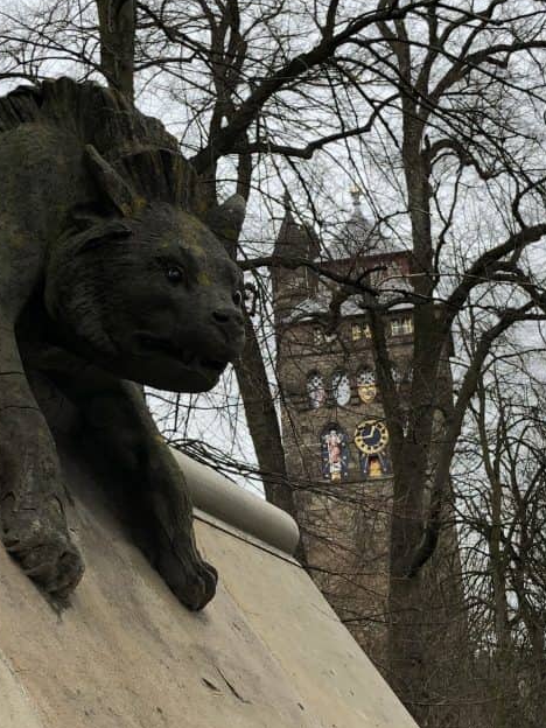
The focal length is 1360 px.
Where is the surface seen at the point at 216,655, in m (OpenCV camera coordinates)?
(-0.10, 0.52, 2.42)

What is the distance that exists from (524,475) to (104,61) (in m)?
7.24

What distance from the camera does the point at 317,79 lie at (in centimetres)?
858

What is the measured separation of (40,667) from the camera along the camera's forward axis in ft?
5.74

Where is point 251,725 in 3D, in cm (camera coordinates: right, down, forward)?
(-4, 61, 228)

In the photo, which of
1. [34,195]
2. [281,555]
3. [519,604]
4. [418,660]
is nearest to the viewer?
[34,195]

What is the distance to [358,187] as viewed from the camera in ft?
27.4

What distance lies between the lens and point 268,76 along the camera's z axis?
844 centimetres

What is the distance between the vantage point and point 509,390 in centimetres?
1288

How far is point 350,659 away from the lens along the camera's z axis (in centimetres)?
330

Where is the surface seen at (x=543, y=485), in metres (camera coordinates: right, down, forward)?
(2.56, 1.16, 12.93)

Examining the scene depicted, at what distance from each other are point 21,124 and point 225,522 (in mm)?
1113

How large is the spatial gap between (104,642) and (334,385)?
744cm

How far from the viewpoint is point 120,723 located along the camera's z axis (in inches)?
72.4

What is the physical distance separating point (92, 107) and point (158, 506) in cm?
74

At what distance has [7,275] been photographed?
7.26ft

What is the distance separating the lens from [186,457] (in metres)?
3.03

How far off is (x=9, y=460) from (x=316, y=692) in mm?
1075

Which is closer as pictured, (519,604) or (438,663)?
(438,663)

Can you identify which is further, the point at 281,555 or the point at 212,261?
the point at 281,555

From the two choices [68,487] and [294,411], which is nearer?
[68,487]

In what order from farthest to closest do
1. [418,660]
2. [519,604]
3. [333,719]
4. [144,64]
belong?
[519,604], [418,660], [144,64], [333,719]

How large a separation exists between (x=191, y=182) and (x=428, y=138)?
8.95m
